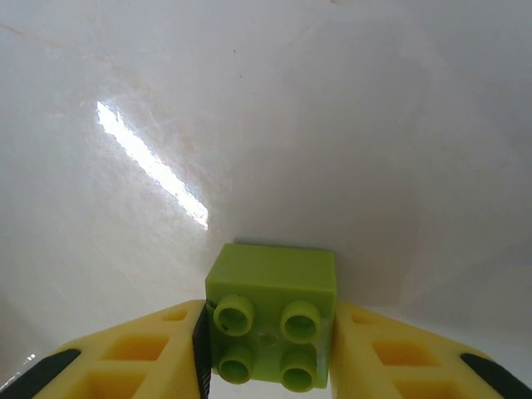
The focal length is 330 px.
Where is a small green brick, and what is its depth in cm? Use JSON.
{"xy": [272, 294], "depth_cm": 7.9}
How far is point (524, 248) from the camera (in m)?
0.083
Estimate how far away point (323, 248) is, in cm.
9.4
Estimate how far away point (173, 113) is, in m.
0.089
